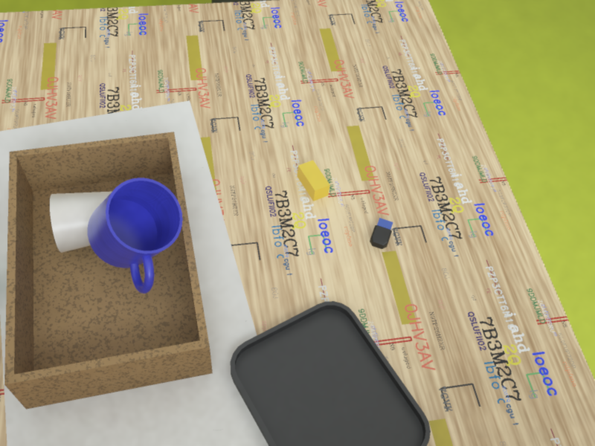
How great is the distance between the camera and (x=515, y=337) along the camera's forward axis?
76.9cm

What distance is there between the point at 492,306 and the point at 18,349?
54.7cm

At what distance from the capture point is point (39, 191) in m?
0.84

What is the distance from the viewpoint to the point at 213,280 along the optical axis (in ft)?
2.57

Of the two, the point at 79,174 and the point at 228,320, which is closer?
the point at 228,320

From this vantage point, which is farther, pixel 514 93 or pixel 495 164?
pixel 514 93

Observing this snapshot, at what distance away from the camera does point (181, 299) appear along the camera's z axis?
76.2 centimetres

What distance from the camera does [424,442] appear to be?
0.68 m

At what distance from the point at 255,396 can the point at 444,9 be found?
6.914ft

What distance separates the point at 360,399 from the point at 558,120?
174.2 centimetres

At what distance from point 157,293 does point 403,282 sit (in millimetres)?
304

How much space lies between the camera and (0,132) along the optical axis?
0.89 m

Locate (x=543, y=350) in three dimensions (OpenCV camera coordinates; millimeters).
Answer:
(295, 153, 763)

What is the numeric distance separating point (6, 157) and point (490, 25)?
202.1cm

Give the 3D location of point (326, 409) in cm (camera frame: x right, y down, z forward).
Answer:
(3.2, 20.5, 70.0)

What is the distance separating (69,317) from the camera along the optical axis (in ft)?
2.43

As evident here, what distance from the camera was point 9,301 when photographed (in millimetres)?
667

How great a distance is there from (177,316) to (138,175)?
0.22m

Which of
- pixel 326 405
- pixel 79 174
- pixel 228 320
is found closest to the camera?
pixel 326 405

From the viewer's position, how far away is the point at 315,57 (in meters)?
1.02

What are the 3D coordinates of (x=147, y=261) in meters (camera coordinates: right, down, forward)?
(-0.159, 0.041, 0.675)

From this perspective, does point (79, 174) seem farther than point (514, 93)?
No

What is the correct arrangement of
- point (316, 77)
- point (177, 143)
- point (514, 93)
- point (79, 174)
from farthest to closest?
point (514, 93) > point (316, 77) > point (177, 143) > point (79, 174)
